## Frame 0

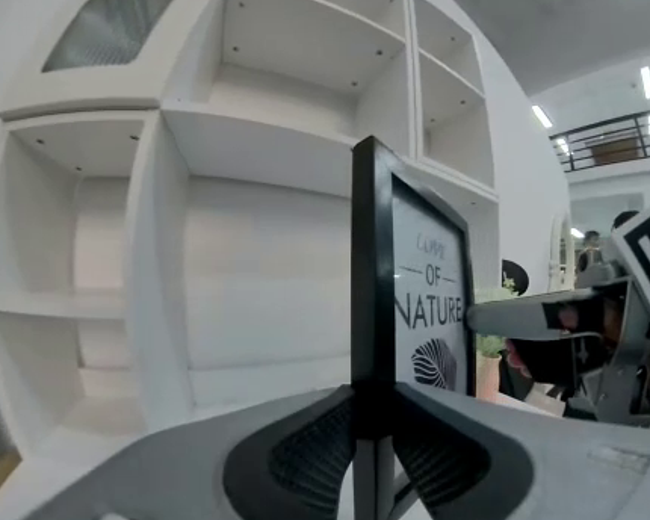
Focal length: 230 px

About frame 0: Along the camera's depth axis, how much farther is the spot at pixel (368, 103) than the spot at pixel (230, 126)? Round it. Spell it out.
Twenty-four centimetres.
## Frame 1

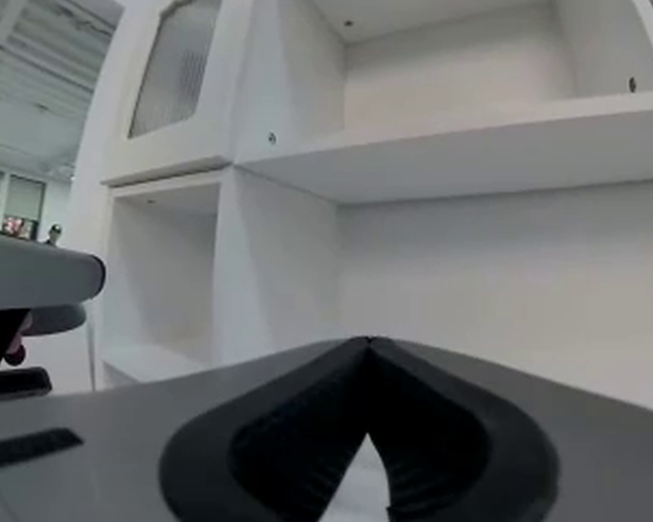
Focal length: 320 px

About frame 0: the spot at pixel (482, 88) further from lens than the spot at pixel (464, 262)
Yep.
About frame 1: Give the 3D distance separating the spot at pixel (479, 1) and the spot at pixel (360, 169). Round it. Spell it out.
Thirty-nine centimetres.
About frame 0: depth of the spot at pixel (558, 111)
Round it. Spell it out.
Two hundred seventy-five centimetres.
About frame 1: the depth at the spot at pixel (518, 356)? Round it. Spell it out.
Forty-one centimetres.
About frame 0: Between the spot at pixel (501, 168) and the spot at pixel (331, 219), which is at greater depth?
The spot at pixel (501, 168).
